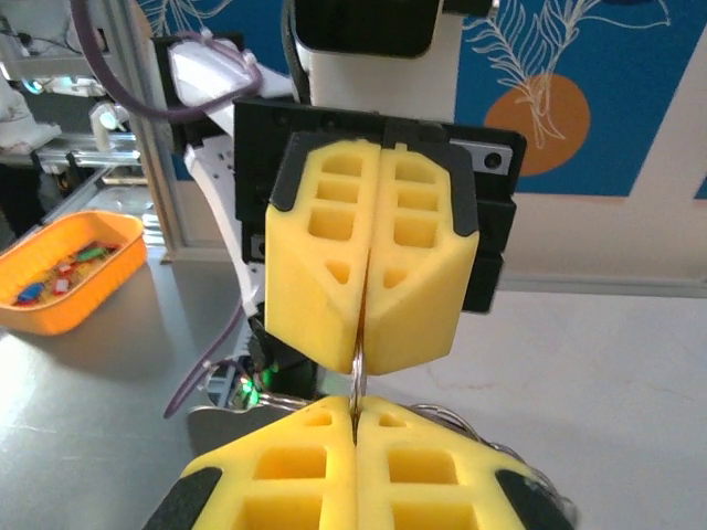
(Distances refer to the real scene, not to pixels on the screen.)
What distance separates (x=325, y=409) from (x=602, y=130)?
73.7 centimetres

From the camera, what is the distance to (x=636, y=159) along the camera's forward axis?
689 mm

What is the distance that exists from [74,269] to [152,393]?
31.6cm

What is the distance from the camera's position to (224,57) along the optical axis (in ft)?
1.266

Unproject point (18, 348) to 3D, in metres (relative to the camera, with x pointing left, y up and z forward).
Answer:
(0.463, -0.116, 0.598)

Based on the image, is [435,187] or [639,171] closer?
[435,187]

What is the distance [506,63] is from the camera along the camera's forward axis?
1.994ft

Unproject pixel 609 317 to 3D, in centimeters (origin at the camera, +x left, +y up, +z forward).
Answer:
(-40.8, -8.3, 68.1)

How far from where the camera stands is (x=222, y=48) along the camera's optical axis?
40.5 centimetres

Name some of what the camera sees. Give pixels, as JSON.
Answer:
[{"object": "keyring", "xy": [356, 378]}]

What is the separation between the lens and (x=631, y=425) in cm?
52.7

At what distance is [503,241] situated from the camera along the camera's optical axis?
15.5 cm

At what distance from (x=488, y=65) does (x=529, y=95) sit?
7.8 cm

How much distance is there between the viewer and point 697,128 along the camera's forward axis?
2.153 ft

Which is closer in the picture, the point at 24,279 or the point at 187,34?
the point at 187,34

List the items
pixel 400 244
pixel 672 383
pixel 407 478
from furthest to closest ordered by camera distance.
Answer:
pixel 672 383 → pixel 400 244 → pixel 407 478

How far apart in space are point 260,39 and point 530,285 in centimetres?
59.2

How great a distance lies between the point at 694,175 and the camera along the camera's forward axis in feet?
2.304
